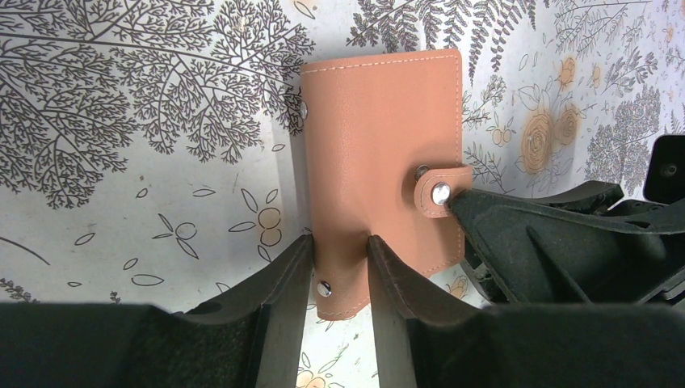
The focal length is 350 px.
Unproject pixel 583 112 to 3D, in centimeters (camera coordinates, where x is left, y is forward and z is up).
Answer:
(-18.5, 26.6, 6.6)

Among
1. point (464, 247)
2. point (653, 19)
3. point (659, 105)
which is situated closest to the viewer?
point (464, 247)

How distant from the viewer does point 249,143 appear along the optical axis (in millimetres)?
131

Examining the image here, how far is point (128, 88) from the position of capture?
0.107 metres

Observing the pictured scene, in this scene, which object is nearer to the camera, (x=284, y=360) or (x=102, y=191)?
(x=284, y=360)

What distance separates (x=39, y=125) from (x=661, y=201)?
30.6 cm

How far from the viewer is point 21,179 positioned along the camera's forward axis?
0.097 metres

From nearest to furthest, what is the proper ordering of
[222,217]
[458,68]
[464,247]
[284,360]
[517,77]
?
[284,360], [222,217], [458,68], [464,247], [517,77]

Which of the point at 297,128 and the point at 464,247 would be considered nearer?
the point at 297,128

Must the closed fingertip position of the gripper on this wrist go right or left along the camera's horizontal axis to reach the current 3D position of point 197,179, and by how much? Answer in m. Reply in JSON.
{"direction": "left", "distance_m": 0.050}

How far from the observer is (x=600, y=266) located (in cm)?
15.6

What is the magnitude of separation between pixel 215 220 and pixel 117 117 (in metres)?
0.046

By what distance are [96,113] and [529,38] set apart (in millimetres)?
230

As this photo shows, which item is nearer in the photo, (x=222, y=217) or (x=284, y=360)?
(x=284, y=360)

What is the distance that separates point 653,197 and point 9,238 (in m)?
0.315

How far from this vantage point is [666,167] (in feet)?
0.687

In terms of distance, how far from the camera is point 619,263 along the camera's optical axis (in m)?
0.157

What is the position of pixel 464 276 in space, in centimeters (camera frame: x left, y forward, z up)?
(-7.7, 22.0, -5.0)

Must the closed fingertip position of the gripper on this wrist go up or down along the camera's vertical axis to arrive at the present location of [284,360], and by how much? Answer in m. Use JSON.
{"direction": "down", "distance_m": 0.018}

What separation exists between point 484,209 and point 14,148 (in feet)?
0.529

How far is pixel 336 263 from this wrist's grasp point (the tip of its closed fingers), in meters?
0.011

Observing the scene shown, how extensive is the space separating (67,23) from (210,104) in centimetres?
4.3

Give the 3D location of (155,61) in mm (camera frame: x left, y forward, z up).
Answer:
(60, 110, 43)

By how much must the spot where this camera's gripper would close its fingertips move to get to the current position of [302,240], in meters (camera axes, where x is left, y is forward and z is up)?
(0.014, -0.016, 0.002)

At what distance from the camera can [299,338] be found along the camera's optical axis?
107 mm

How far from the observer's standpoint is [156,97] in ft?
0.366

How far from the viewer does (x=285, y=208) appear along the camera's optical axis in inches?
5.66
